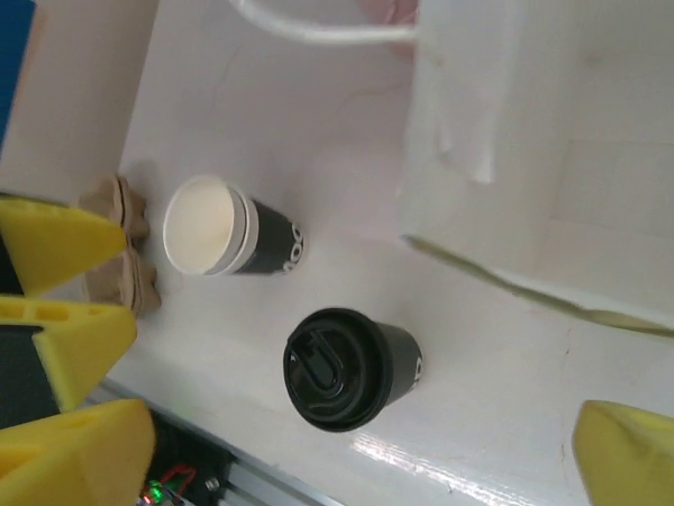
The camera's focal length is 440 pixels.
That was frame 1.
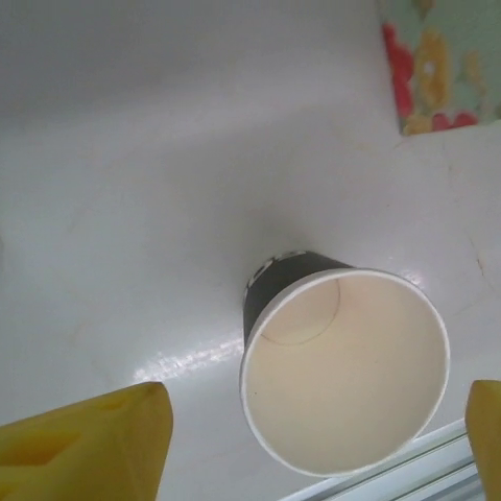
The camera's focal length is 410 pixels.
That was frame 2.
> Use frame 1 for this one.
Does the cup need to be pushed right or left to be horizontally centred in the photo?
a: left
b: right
b
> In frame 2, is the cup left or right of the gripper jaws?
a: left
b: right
b
